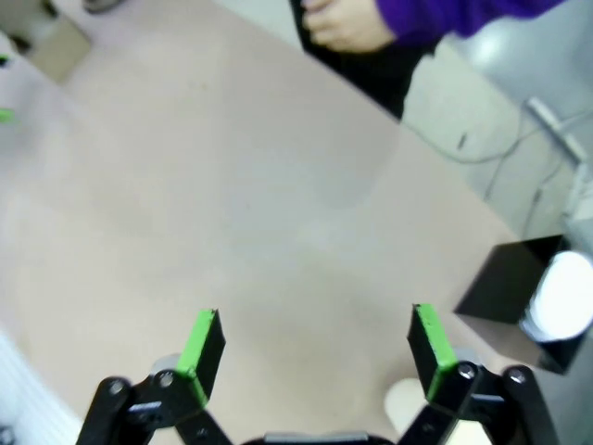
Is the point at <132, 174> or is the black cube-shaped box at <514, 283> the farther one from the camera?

point at <132, 174>

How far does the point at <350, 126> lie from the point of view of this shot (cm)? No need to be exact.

41

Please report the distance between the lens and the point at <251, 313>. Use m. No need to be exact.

0.38

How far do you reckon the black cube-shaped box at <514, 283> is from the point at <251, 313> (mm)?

304

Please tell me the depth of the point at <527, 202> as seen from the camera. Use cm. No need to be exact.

136

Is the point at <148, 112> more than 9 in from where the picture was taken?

Yes

